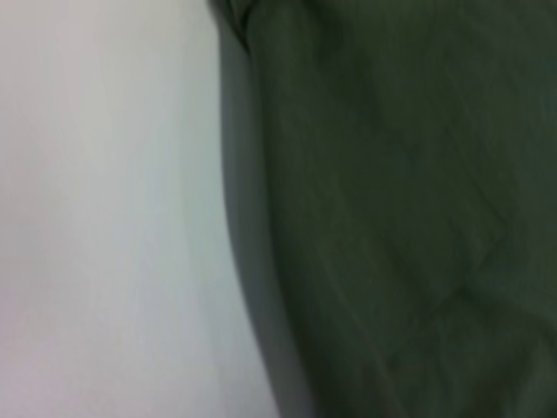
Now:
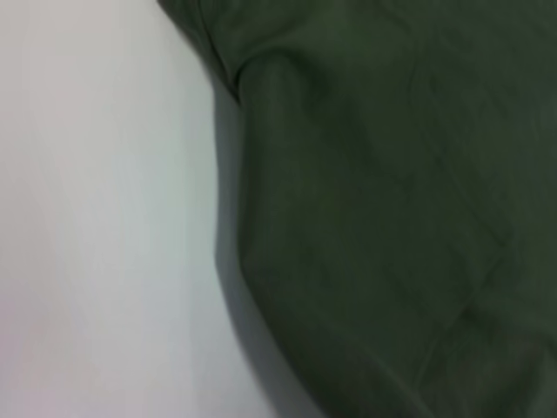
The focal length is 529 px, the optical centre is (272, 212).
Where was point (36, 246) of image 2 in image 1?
[18, 174]
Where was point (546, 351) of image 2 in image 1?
[540, 336]
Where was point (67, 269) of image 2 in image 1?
[51, 202]
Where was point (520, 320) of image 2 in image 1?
[517, 302]
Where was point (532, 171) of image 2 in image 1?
[539, 154]
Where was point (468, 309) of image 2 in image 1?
[466, 286]
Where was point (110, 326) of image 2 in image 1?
[94, 266]
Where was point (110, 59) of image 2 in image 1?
out of view
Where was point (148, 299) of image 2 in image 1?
[136, 242]
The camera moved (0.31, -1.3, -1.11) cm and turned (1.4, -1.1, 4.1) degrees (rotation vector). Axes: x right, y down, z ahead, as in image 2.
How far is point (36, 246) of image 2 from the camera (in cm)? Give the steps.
In image 1: (18, 174)
Lens distortion: small
Without the rotation = (18, 174) rotated by (-1.4, 1.1, -4.1) degrees = (29, 205)
Shift in y = 205 − 246 = -41 px
Pixels from centre = 205 − 212 = -7 px
Depth = (focal length × move down − pixels from centre × move ahead) / shift = (529 × (-1.3) − (-7) × (-1.11)) / (-41) = (-687.7 − 7.77) / (-41) = -695.47 / (-41) = 17.0 cm
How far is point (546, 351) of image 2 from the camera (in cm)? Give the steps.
In image 1: (540, 336)
Lens distortion: small
Without the rotation = (540, 336) rotated by (-1.4, 1.1, -4.1) degrees = (563, 331)
Shift in y = 331 − 351 = -20 px
Pixels from centre = 331 − 212 = 119 px
Depth = (focal length × move down − pixels from centre × move ahead) / shift = (529 × (-1.3) − 119 × (-1.11)) / (-20) = (-687.7 − (-132.09)) / (-20) = -555.61 / (-20) = 27.8 cm
